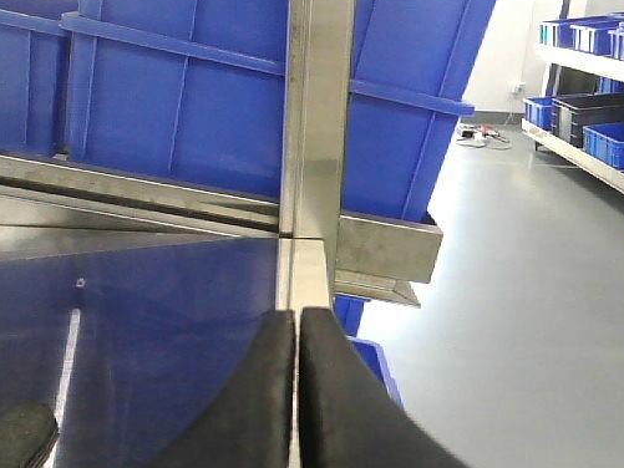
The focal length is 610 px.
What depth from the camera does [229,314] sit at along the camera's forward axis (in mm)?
508

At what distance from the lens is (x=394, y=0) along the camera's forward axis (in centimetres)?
67.4

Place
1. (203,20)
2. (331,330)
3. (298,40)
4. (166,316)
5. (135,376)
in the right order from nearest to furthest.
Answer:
(331,330), (135,376), (166,316), (298,40), (203,20)

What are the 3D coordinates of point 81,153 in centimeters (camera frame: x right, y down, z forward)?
(-27.3, -9.5, 72.5)

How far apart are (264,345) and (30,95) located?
2.420 ft

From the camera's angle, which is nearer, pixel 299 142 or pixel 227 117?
pixel 299 142

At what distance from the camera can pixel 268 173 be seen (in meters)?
0.743

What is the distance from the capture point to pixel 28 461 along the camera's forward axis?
33.5cm

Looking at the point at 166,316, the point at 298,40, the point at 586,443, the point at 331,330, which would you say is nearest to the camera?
the point at 331,330

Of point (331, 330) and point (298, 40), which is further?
point (298, 40)

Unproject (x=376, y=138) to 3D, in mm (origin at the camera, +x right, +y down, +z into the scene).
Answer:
(77, -113, 732)

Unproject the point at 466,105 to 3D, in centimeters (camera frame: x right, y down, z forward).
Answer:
(17.6, -14.7, 70.1)

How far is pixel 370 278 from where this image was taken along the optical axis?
2.528 feet

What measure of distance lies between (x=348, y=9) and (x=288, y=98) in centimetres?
10.4

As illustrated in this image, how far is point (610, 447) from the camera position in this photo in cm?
165.2

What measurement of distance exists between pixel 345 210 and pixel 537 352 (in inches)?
59.59

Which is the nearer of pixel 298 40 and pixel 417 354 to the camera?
pixel 298 40

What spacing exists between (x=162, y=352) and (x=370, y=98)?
1.301 ft

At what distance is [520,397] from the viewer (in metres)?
1.817

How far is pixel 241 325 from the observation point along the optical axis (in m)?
0.493

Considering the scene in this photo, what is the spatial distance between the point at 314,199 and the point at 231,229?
101mm

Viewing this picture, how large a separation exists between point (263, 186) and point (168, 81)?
0.165 metres

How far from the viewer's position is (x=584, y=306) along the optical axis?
235.8 centimetres
